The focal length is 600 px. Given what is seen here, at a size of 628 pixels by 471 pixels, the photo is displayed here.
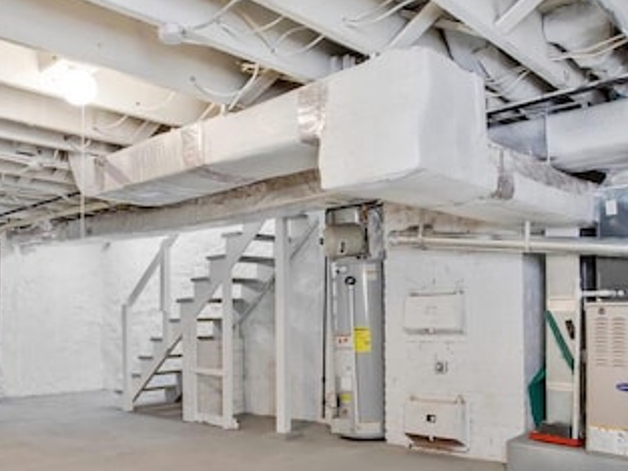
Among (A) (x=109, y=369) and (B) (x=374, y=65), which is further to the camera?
(A) (x=109, y=369)

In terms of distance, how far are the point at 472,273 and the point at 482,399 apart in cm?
88

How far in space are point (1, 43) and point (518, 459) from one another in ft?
11.9

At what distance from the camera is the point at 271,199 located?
14.0 feet

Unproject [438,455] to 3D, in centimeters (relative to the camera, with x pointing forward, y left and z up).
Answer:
(412, -87, -156)

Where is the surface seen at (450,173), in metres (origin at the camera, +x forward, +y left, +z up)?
(2.29, -0.50, 0.22)

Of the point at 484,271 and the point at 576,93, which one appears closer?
the point at 576,93

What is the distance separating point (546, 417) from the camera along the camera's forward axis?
403cm

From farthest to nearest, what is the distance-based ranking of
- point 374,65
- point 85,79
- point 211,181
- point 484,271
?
point 484,271 → point 211,181 → point 85,79 → point 374,65

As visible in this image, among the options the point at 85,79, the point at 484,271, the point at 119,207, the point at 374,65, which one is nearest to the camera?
the point at 374,65

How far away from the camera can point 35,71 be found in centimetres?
290

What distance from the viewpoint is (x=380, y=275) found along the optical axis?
4.81 meters

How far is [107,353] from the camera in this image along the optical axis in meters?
8.06

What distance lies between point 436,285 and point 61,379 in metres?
5.55

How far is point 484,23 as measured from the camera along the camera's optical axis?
2292 mm

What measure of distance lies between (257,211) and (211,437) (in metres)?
1.87

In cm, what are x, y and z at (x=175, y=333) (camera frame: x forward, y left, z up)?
(565, 135, -97)

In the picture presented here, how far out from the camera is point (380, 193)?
2.43m

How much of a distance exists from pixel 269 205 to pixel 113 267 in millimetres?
4714

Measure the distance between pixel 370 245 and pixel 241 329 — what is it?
1.94 m

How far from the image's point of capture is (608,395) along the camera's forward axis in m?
3.39

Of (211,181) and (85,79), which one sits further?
(211,181)

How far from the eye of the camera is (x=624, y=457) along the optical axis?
3.29m
